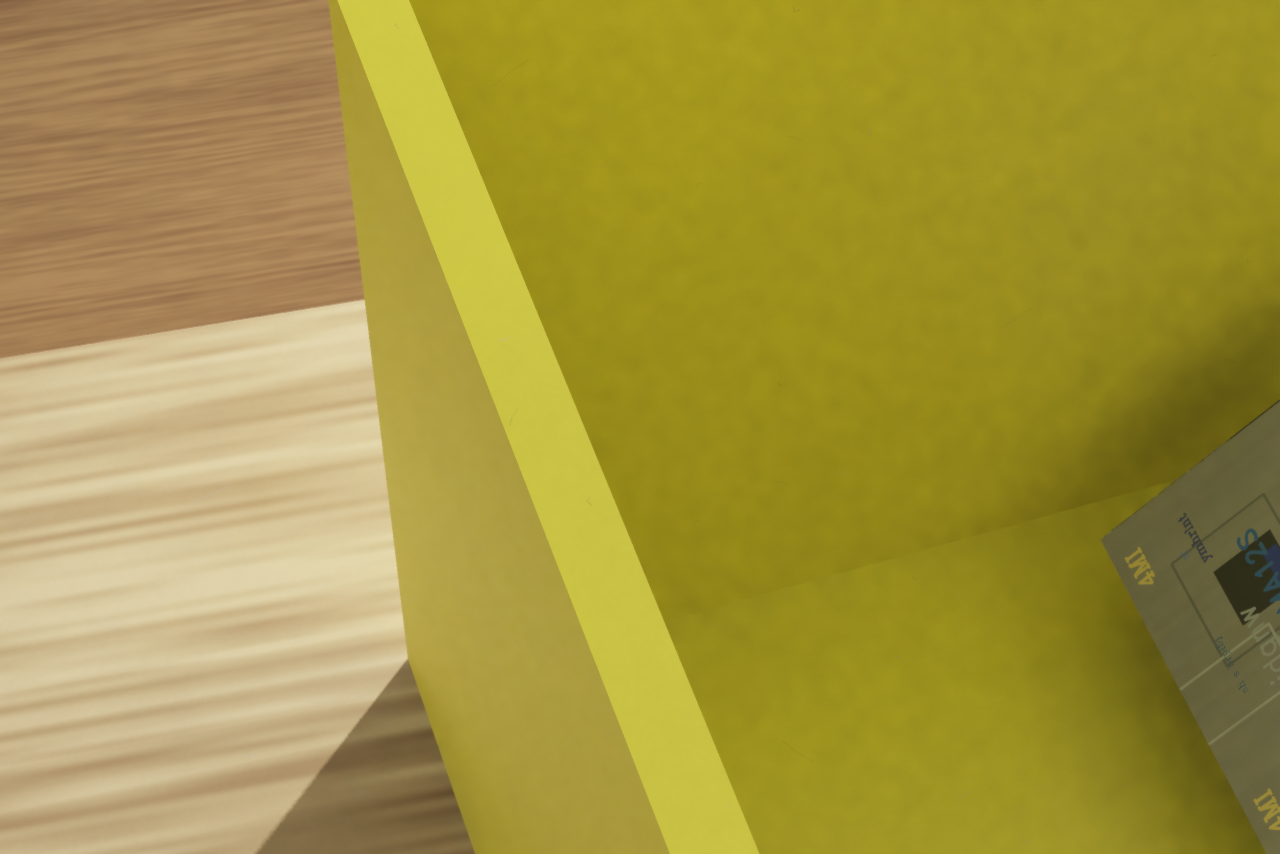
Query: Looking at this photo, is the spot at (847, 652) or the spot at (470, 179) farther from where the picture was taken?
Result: the spot at (847, 652)
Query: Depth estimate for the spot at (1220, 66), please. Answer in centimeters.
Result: 49.6 centimeters
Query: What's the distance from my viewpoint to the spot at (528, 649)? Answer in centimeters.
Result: 40.9 centimeters
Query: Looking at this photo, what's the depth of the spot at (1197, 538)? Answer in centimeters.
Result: 53.5 centimeters
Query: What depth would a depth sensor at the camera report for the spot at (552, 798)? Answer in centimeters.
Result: 42.4 centimeters
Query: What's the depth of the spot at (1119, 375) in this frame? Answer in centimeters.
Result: 55.3 centimeters
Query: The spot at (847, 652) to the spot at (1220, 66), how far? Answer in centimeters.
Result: 13.0 centimeters
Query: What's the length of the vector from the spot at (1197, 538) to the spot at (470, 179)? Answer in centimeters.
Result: 18.3 centimeters
